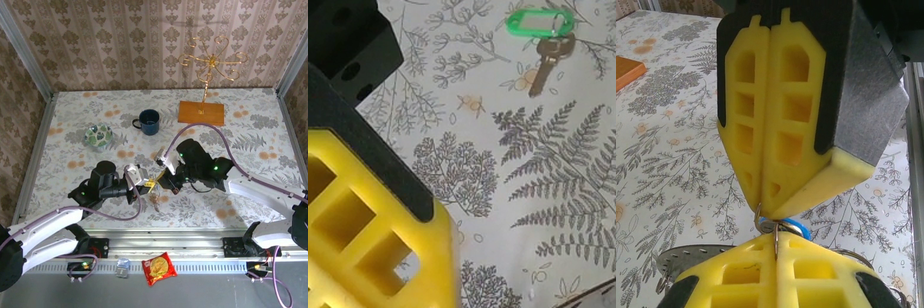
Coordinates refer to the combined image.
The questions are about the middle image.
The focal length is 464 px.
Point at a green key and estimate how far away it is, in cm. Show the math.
Position in the image: (539, 25)
Edges: (505, 23), (573, 23)
Size in the image = 573 - 505 = 68 px
Real size ≈ 5.0 cm
Depth = focal length · real size / size in the image = 464 · 5.0 / 68 = 34.1 cm
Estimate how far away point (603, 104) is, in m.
0.287
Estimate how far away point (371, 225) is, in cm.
8.8
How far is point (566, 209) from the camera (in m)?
0.270
